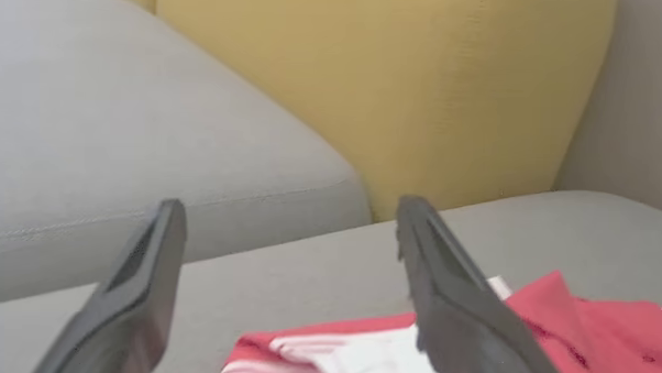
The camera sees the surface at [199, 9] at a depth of 1.141 m.
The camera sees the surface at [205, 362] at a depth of 0.327 m.
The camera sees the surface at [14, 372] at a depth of 0.298 m.
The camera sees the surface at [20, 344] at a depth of 0.315 m.
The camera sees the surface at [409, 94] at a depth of 0.680 m.
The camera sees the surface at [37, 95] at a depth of 0.648 m.
